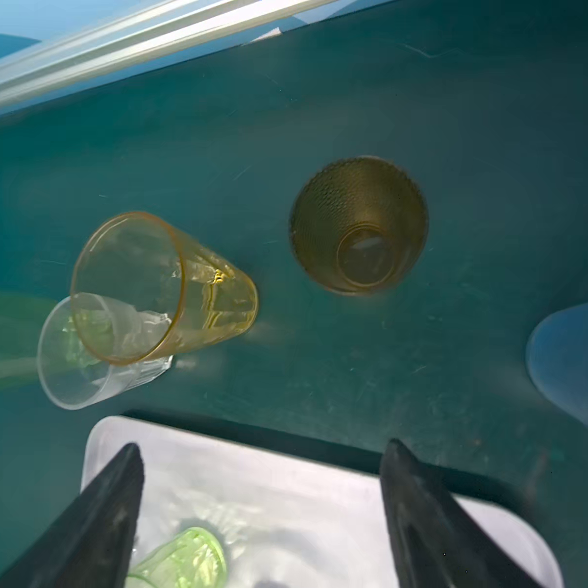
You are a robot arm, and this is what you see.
lateral and vertical fingertip move to the green tumbler @ column 183, row 564 ... 5.3 centimeters left; 19.8 centimeters down
approach-axis distance from the fingertips to the green tumbler @ column 183, row 564 ... 6.8 centimeters
